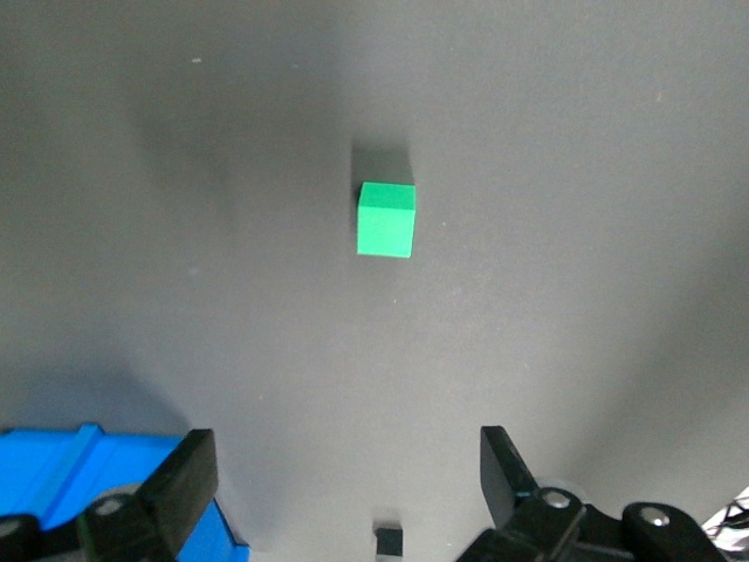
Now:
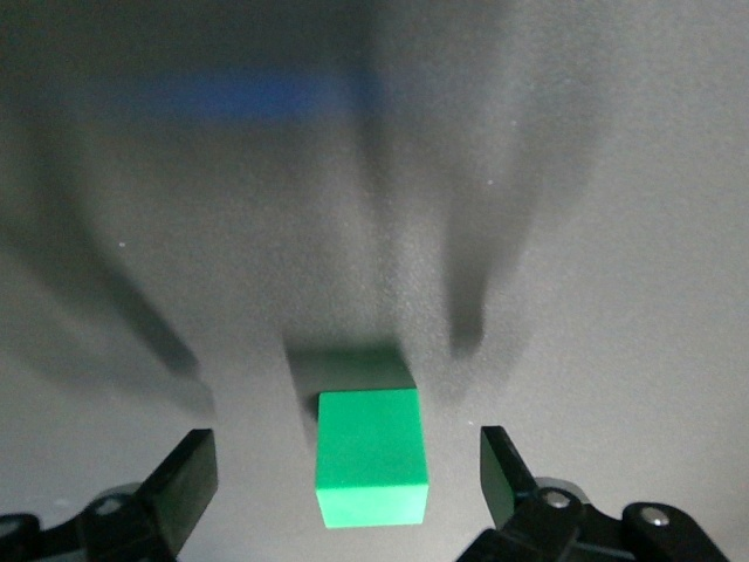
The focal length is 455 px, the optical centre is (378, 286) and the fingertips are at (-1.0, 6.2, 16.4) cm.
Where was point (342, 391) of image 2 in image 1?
[375, 182]
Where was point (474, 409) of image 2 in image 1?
[448, 206]
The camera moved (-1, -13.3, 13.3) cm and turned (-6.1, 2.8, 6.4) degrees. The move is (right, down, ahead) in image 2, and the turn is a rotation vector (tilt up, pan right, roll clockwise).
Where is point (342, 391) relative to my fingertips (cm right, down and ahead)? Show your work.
Same point in image 1: (375, 182)
Lens distortion: small
Corrected for the turn = (375, 182) rotated by (6.1, -2.8, -6.4) degrees = (338, 132)
Shift in y = 132 - 391 = -259 px
Pixels from centre = 132 - 286 = -154 px
Depth = (focal length * move down - pixels from centre * move ahead) / shift = (455 * (-13.3) - (-154) * 13.3) / (-259) = (-6051.5 - (-2048.2)) / (-259) = -4003.3 / (-259) = 15.5 cm
Right of the camera = (x - centre x) * depth / focal length = (342 - 378) * 15.5 / 455 = -1.2 cm
Down from the camera = (y - centre y) * depth / focal length = (391 - 286) * 15.5 / 455 = 3.6 cm
From the fingertips = (right, down, depth) - fingertips = (-1.2, 3.6, 15.5) - (-1.0, 6.2, 16.4) = (-0.2, -2.6, -0.9) cm
Between the fingers? no
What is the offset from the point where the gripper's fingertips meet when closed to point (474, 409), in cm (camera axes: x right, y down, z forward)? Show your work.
Same point in image 1: (448, 206)
Lens distortion: small
Corrected for the turn = (448, 206) rotated by (6.1, -2.8, -6.4) degrees = (415, 149)
Shift in y = 149 - 409 = -260 px
Pixels from centre = 149 - 286 = -137 px
Depth = (focal length * move down - pixels from centre * move ahead) / shift = (455 * (-13.3) - (-137) * 13.3) / (-260) = (-6051.5 - (-1822.1)) / (-260) = -4229.4 / (-260) = 16.3 cm
Right of the camera = (x - centre x) * depth / focal length = (474 - 378) * 16.3 / 455 = 3.4 cm
Down from the camera = (y - centre y) * depth / focal length = (409 - 286) * 16.3 / 455 = 4.4 cm
From the fingertips = (right, down, depth) - fingertips = (3.4, 4.4, 16.3) - (-1.0, 6.2, 16.4) = (4.4, -1.8, -0.1) cm
Between the fingers? maybe
